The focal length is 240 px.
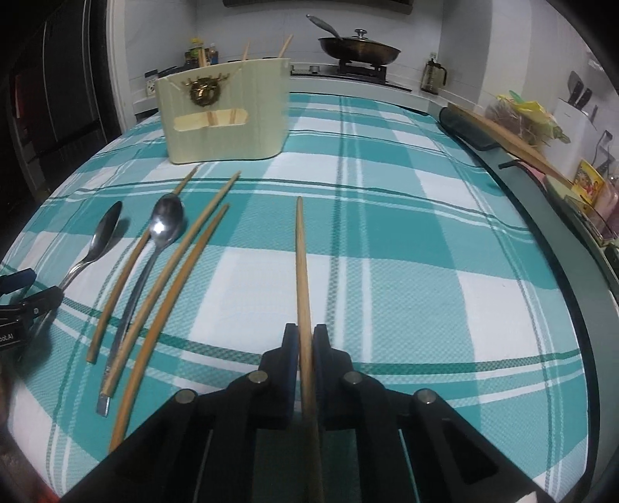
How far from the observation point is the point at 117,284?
5.44 inches

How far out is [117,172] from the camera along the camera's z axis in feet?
0.879

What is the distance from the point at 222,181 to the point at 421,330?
0.228 m

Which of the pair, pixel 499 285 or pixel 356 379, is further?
pixel 499 285

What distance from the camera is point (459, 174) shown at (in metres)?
0.280

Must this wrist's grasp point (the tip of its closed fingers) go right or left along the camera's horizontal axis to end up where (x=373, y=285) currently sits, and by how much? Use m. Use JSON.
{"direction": "right", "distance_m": 0.044}

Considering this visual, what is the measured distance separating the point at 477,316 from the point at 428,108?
2.275 ft

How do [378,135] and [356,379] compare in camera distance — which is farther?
[378,135]

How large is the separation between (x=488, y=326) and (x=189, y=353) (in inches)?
7.74

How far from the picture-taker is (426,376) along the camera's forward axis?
111mm

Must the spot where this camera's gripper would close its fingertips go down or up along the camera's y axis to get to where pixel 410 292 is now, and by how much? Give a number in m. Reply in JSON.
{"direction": "up", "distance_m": 0.020}

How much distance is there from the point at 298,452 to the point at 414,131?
53.2 cm

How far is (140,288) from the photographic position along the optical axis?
140mm

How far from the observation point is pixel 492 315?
0.135m

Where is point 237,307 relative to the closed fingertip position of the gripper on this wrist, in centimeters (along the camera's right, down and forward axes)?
(-4.2, -1.2, 0.9)

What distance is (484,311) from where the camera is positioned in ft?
0.449

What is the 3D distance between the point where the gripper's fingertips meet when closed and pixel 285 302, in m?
0.024

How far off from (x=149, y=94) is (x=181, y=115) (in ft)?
2.474

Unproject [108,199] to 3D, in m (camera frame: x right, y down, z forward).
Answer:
(-0.256, -0.088, 0.219)

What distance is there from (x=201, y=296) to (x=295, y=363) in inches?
3.30

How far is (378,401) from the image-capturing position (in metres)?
0.063

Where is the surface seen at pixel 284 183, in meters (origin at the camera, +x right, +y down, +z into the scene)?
(-0.021, -0.084, 0.227)

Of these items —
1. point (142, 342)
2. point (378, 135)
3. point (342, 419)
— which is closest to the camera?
point (342, 419)

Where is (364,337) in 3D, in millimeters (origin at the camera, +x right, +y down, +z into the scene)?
(33, 40, 128)

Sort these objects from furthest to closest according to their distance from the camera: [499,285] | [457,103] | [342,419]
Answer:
[457,103]
[499,285]
[342,419]

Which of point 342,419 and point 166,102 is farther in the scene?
point 166,102

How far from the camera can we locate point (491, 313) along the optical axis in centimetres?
13.6
